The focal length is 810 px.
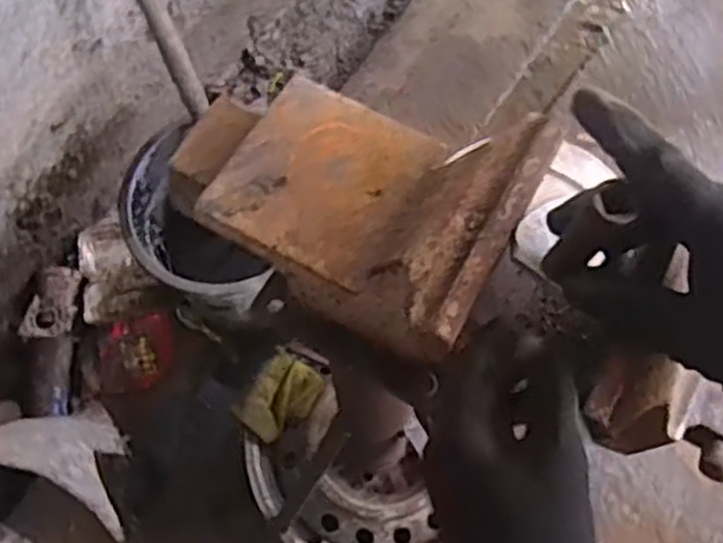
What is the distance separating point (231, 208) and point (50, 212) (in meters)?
0.95

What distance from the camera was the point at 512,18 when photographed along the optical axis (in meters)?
1.61

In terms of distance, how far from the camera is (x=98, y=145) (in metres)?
1.33

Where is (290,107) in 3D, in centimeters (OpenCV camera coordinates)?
(-4.5, -10.4, 50.8)

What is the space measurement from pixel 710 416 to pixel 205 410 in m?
0.95

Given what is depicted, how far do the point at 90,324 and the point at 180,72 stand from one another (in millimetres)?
479

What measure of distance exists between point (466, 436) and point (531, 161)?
0.519 ft

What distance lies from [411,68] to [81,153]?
0.65m

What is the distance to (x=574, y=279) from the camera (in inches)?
15.97

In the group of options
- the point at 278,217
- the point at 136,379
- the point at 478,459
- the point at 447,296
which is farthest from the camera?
the point at 136,379

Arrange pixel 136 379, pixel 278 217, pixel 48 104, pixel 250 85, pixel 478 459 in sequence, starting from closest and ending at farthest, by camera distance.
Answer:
pixel 478 459 < pixel 278 217 < pixel 48 104 < pixel 136 379 < pixel 250 85

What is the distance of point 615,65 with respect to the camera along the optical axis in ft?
5.19

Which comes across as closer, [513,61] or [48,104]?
[48,104]

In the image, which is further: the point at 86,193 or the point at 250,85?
the point at 250,85

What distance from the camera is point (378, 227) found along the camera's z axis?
47.6 centimetres

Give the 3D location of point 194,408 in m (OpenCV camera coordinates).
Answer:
(-0.271, 0.221, 1.314)

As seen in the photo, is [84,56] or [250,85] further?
[250,85]

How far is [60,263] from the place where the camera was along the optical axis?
4.578 ft

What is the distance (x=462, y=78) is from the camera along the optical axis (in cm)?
157.3

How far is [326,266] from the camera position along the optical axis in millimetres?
464

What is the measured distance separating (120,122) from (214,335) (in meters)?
0.40

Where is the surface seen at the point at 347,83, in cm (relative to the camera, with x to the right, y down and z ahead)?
(-2.7, -36.1, 154.6)

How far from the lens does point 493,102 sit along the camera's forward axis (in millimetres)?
1527
